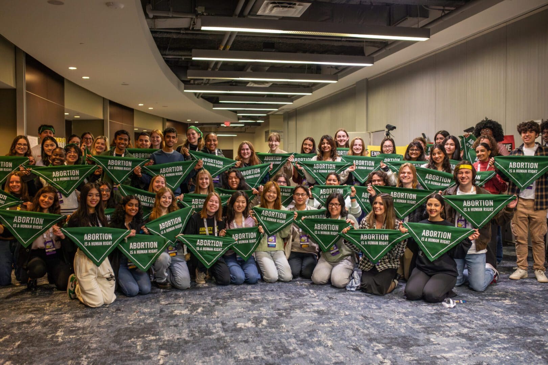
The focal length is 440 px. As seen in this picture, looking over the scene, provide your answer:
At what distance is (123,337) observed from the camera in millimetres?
3512

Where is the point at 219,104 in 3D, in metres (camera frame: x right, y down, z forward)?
(-2.15, -3.08, 17.42)

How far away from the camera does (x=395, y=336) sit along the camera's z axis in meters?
3.50

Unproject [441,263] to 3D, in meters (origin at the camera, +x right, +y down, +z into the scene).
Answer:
(1.76, 0.85, 4.64)

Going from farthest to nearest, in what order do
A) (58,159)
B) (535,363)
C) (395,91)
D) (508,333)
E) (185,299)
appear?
(395,91)
(58,159)
(185,299)
(508,333)
(535,363)

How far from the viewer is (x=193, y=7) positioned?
8.63 m

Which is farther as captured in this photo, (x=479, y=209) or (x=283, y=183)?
(x=283, y=183)

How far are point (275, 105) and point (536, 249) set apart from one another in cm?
1342

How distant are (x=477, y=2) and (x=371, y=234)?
483 cm

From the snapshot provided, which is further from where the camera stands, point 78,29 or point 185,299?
point 78,29

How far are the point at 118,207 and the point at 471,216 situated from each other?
3.92 m

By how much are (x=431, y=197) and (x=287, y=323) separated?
218 cm

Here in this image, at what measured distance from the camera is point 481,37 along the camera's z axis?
8227 millimetres

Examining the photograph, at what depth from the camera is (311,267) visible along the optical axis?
5559mm

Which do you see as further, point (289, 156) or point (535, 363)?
point (289, 156)

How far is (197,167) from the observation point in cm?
594

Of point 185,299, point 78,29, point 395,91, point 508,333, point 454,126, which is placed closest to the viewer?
point 508,333

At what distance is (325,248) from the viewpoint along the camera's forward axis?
5.32 meters

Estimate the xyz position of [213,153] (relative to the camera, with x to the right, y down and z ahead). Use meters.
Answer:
(-0.87, -0.42, 6.40)

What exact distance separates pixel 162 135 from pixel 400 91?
6.78 m

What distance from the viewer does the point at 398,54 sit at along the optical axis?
9.90 m

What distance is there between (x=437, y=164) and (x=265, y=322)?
3.23 m

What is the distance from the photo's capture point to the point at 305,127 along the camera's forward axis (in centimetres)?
1889
